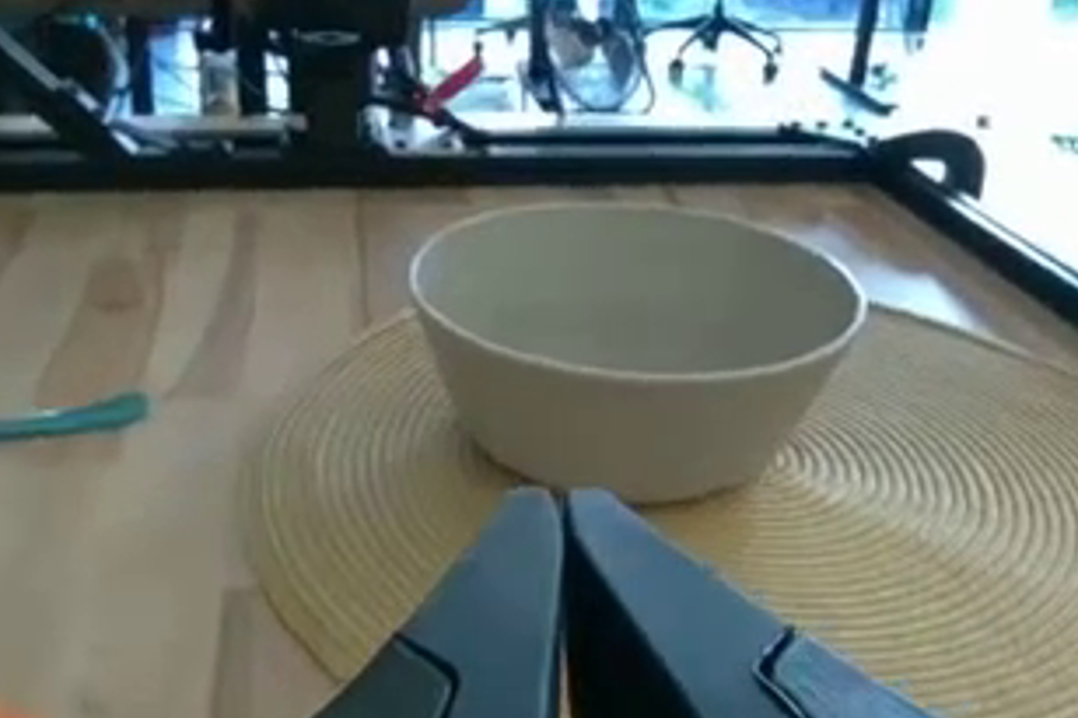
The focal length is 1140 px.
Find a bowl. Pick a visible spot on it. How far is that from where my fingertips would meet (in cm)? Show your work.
Where the fingertips would meet: pixel (590, 554), depth: about 10.9 cm
Bowl: pixel (638, 327), depth: about 50.4 cm
Forward = object depth - fingertip depth = 50.4 - 10.9 = 39.5 cm
Right of the fingertips: about 5.9 cm
Down from the fingertips: about -3.3 cm
Straight-line distance = sqrt(forward^2 + right^2 + down^2) = sqrt(39.5^2 + 5.9^2 + (-3.3)^2) = 40.1 cm
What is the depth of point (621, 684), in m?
0.08
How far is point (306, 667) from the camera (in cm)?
33.2
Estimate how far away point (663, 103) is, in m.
4.39
